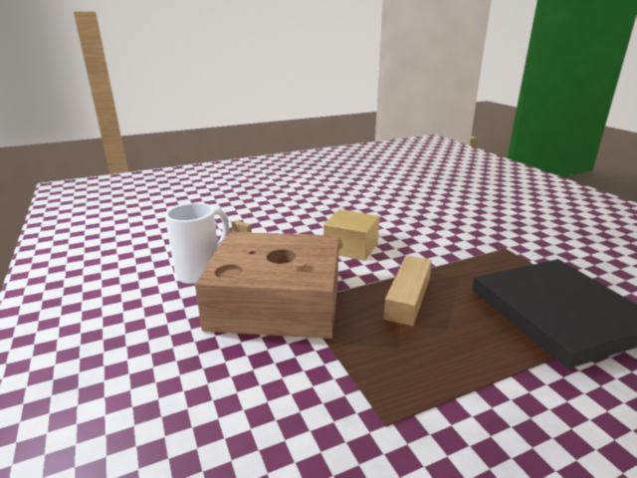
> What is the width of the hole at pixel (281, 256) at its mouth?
3.7 centimetres
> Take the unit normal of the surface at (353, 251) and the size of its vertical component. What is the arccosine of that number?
90 deg
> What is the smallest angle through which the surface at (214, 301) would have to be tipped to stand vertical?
0 deg
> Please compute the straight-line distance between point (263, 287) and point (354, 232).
22.0 centimetres
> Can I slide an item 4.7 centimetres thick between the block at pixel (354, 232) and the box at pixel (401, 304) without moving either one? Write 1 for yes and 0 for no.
1
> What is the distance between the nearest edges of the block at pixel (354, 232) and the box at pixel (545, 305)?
16.2 centimetres
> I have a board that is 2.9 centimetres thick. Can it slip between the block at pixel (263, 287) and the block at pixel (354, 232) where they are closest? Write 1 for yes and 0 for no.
1
